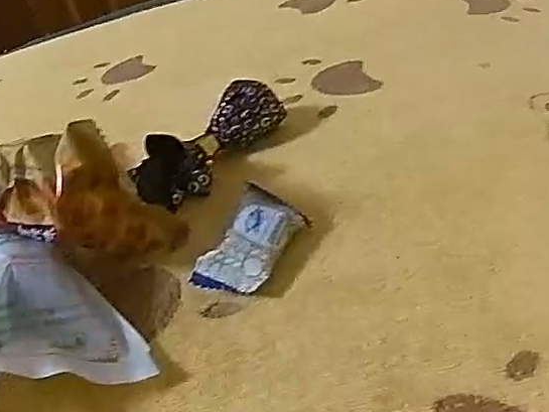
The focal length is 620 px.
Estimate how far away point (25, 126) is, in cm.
39.7
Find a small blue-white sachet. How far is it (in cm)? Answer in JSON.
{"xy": [250, 254], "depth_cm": 22.4}
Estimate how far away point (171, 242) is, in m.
0.261
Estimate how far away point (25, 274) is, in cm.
22.2
